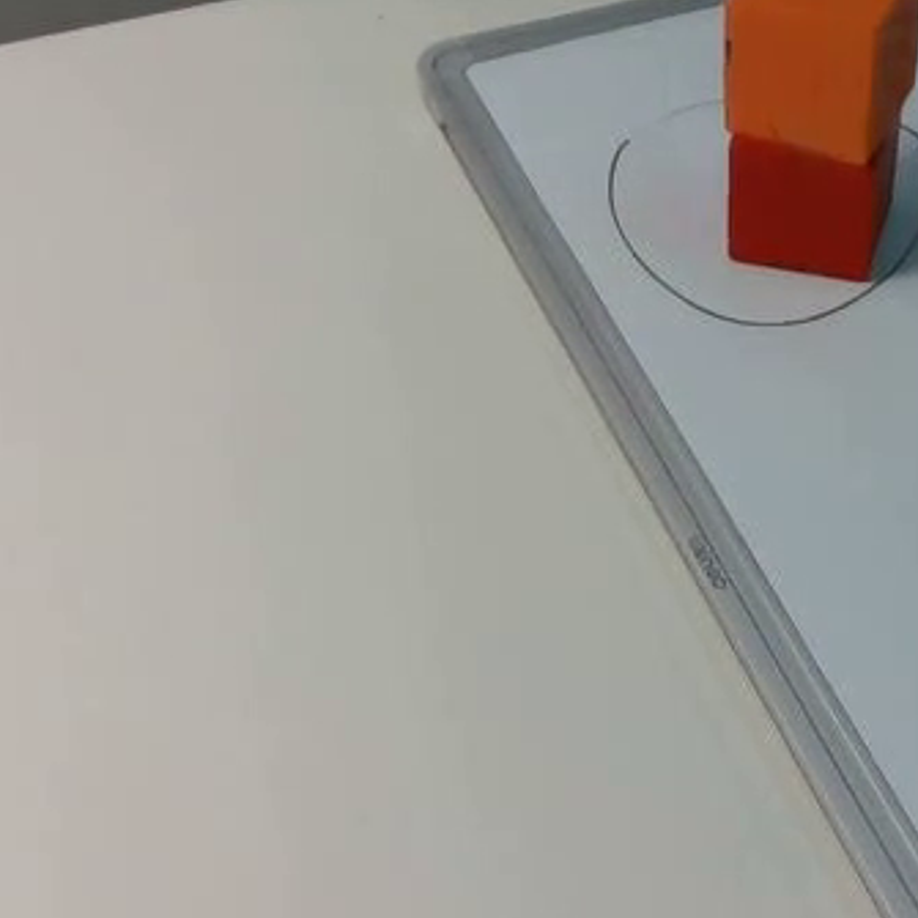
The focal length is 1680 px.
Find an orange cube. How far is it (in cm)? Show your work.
Location: (826, 4)
Endpoints: (728, 24), (916, 61)
Span in the image = √((916 - 728)² + (61 - 24)²) = 192 px
Actual span ≈ 6.4 cm
Depth = focal length · actual span / span in the image = 1680 · 6.4 / 192 = 56.0 cm
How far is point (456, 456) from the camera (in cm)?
54.1
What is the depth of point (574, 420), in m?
0.552
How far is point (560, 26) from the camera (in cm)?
69.6
